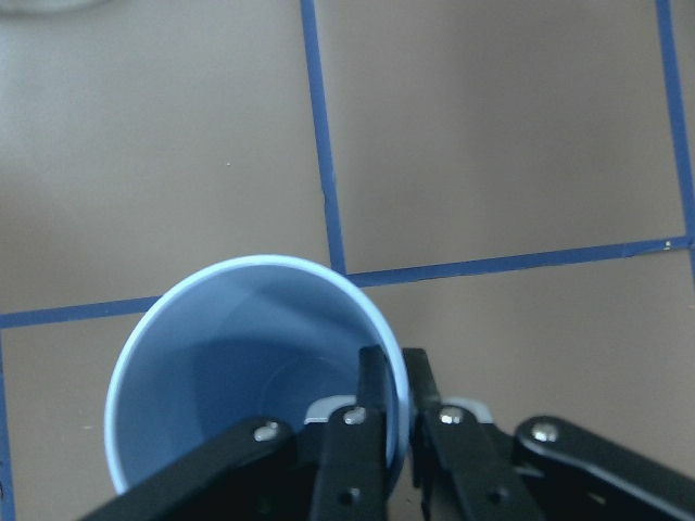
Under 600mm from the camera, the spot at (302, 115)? yes
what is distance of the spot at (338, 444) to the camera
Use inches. 4.0in
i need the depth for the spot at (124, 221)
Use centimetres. 34.9cm
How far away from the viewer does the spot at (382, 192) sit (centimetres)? 34.8cm
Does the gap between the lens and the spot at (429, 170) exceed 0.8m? no
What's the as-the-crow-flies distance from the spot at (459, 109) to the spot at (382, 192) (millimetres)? 79mm
